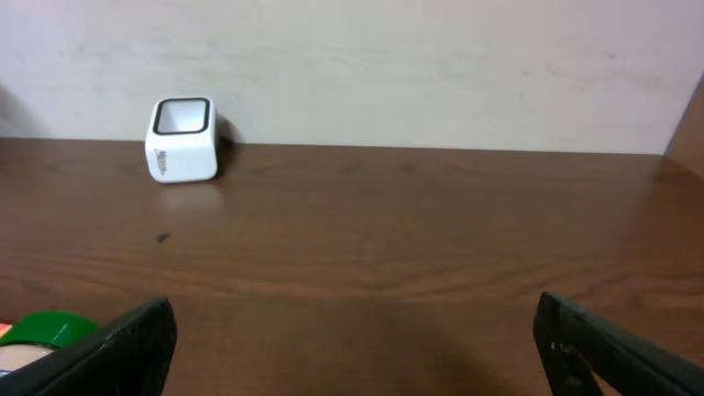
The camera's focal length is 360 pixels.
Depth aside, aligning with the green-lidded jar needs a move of 7 inches to the left and 3 inches down.
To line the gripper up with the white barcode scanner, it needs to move 9 inches to the left.
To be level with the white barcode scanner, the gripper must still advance 15 inches.
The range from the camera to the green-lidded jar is 8 inches.
